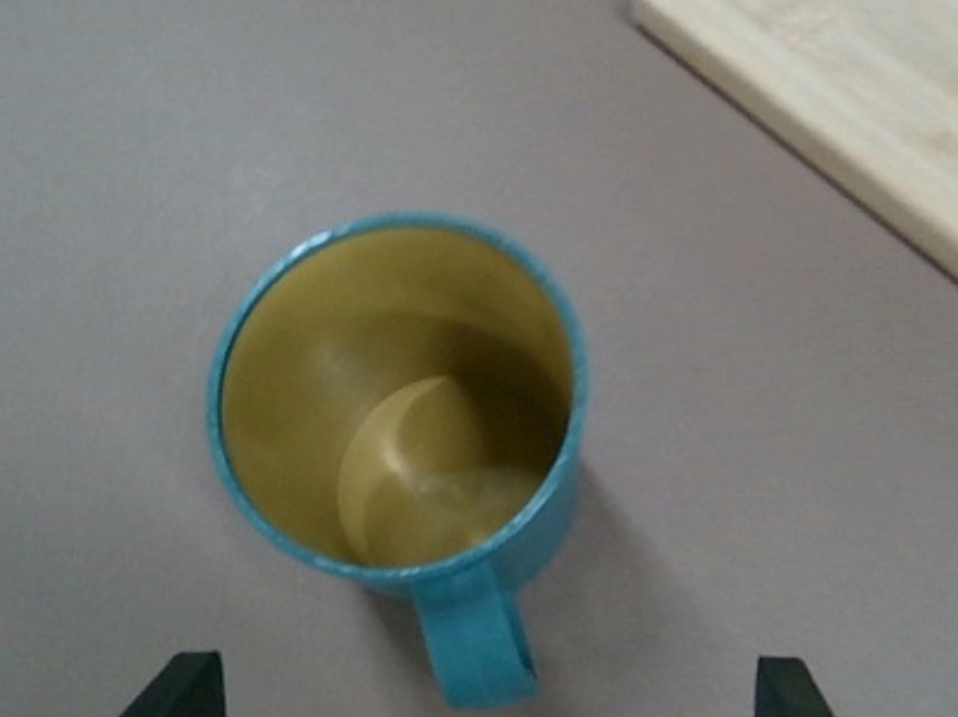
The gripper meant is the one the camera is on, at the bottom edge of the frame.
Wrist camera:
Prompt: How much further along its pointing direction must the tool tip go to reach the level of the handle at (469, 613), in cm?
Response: 3.2 centimetres

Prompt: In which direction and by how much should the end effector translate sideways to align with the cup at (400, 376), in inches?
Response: 1.4 inches to the left

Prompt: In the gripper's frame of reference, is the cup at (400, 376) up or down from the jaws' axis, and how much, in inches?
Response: 1.8 inches up

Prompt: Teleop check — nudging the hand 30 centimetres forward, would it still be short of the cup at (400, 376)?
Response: no

